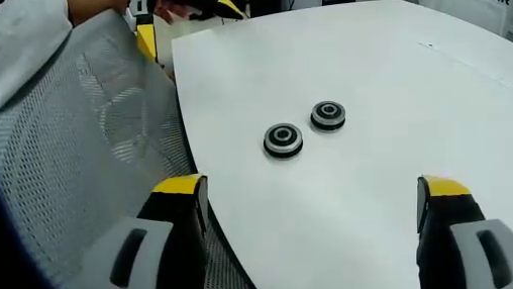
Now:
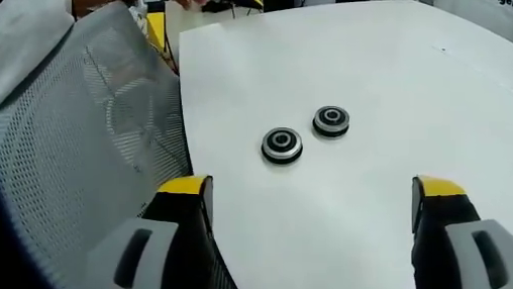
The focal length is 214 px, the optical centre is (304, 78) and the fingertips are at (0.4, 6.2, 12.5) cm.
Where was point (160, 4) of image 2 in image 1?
[148, 17]
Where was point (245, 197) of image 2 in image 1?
[251, 190]
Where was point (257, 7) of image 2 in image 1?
[238, 17]
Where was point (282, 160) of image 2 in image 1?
[284, 153]
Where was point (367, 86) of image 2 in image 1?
[359, 82]
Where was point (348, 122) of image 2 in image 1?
[345, 116]
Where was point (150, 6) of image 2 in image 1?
[139, 19]
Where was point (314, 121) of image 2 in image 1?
[312, 116]
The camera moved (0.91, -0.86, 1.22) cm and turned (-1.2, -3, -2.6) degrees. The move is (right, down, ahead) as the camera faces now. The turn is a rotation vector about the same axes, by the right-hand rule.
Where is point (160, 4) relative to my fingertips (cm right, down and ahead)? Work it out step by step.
Same point in image 1: (148, 17)
Lens distortion: too large to triangulate
Depth by eye: about 20.1 cm
Right of the camera: about -17.1 cm
Down from the camera: about -8.8 cm
Offset = (right, down, depth) - fingertips = (-17.1, -8.8, 20.1) - (0.4, 6.2, 12.5) = (-17.5, -15.0, 7.6) cm
Between the fingers? no
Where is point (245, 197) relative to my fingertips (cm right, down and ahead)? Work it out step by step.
Same point in image 1: (251, 190)
Lens distortion: too large to triangulate
Depth by eye: about 17.8 cm
Right of the camera: about -5.6 cm
Down from the camera: about 11.5 cm
Offset = (right, down, depth) - fingertips = (-5.6, 11.5, 17.8) - (0.4, 6.2, 12.5) = (-6.0, 5.3, 5.3) cm
Between the fingers? no
